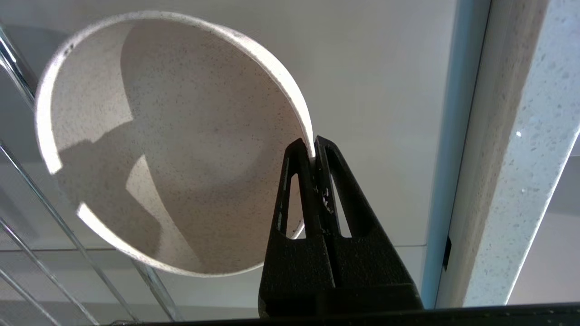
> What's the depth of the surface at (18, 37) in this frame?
19.3 centimeters
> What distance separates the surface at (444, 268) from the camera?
28.9 centimeters
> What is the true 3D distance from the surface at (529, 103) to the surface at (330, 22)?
12.7 centimeters
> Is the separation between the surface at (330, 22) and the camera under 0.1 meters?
no
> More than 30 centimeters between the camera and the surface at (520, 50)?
no
